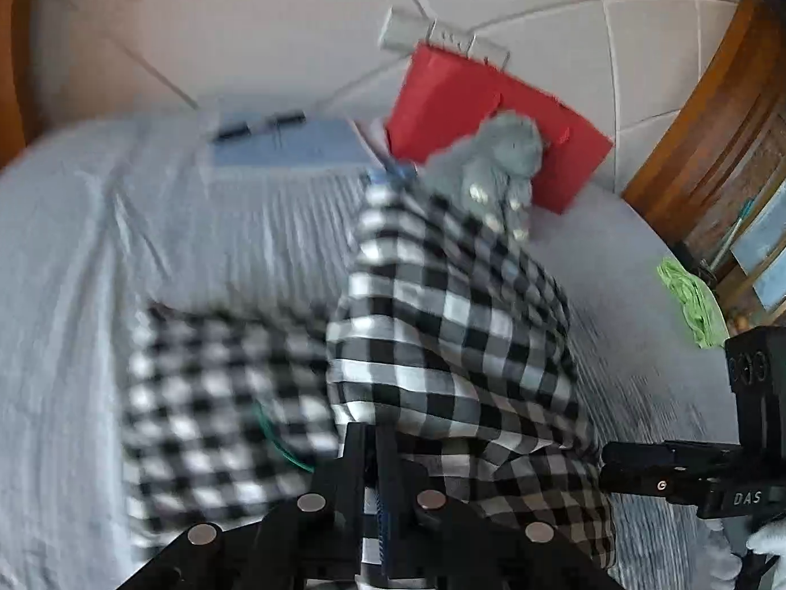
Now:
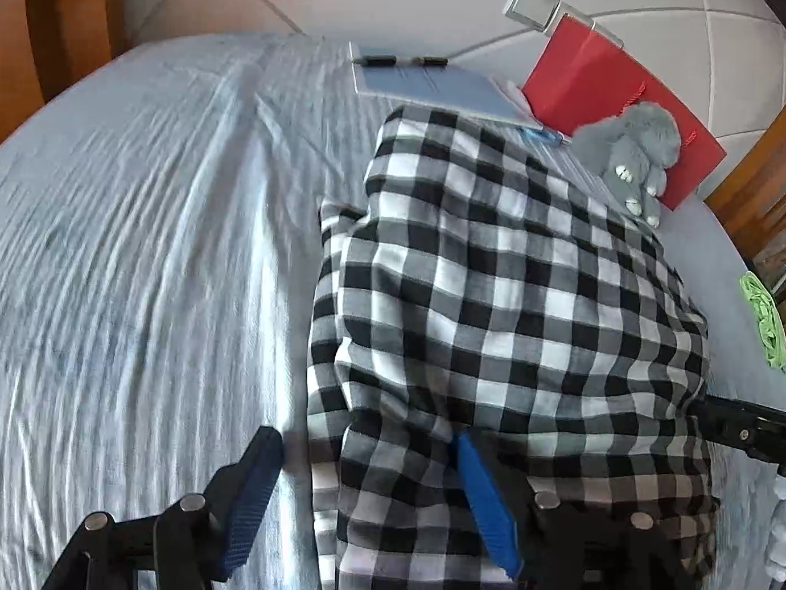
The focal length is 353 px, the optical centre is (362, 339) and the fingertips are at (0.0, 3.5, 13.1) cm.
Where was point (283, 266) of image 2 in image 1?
[115, 364]
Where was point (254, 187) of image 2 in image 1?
[101, 292]
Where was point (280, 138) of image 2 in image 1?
[127, 239]
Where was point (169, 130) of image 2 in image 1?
[53, 237]
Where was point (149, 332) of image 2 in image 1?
[39, 418]
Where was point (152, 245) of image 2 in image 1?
[37, 347]
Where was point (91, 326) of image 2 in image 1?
[9, 411]
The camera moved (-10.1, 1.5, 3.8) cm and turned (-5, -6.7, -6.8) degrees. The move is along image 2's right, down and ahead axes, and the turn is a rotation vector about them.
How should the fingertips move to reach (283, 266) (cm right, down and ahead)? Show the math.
In image 1: (115, 364)
Lens distortion: too large to triangulate
Depth by eye ≈ 17.5 cm
Right of the camera = (x - centre x) · depth / focal length = (283 - 362) · 17.5 / 353 = -3.9 cm
Down from the camera = (y - centre y) · depth / focal length = (266 - 339) · 17.5 / 353 = -3.6 cm
From the fingertips = (right, down, depth) - fingertips = (-3.9, -3.6, 17.5) - (0.0, 3.5, 13.1) = (-3.9, -7.1, 4.4) cm
Is that point where the fingertips would close? no
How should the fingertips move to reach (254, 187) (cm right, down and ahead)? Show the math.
In image 1: (101, 292)
Lens distortion: too large to triangulate
Depth by eye ≈ 19.4 cm
Right of the camera ≈ -6.6 cm
Down from the camera ≈ -9.3 cm
From the fingertips = (right, down, depth) - fingertips = (-6.6, -9.3, 19.4) - (0.0, 3.5, 13.1) = (-6.6, -12.8, 6.3) cm
Is that point where the fingertips would close? no
